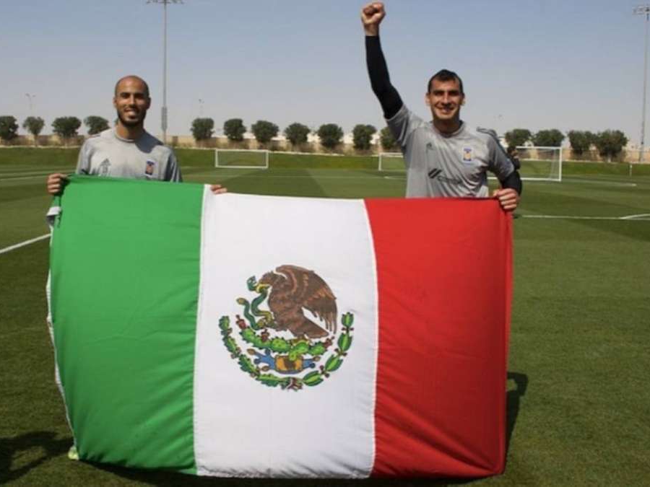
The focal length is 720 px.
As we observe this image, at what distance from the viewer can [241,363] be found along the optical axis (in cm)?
362

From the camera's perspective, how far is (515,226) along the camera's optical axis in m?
17.0

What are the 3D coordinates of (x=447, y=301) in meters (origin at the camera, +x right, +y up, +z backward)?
(0.64, -0.30, -3.79)

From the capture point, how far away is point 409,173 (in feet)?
14.6

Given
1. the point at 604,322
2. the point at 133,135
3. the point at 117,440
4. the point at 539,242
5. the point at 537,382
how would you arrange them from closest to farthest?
the point at 117,440
the point at 133,135
the point at 537,382
the point at 604,322
the point at 539,242

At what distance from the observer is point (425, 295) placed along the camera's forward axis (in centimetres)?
378

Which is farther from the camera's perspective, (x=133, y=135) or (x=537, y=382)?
(x=537, y=382)

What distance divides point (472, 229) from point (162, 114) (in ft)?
189

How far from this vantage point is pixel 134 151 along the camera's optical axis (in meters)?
4.38

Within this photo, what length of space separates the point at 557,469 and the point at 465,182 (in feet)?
5.61

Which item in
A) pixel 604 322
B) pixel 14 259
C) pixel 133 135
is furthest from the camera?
pixel 14 259

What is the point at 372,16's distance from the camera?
4.06m

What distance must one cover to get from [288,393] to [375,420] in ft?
1.53

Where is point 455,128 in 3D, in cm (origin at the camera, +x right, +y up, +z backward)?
(77, 68, -434)

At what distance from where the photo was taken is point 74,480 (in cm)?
367

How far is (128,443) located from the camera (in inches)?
142

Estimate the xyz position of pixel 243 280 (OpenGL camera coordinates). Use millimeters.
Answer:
(-419, -188, -3676)

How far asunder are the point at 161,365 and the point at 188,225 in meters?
0.75

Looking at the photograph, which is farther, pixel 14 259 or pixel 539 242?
pixel 539 242

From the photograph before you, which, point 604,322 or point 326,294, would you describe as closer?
point 326,294

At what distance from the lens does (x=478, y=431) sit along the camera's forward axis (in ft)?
12.5

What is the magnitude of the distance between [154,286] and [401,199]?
1418 mm

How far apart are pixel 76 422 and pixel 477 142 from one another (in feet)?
9.06
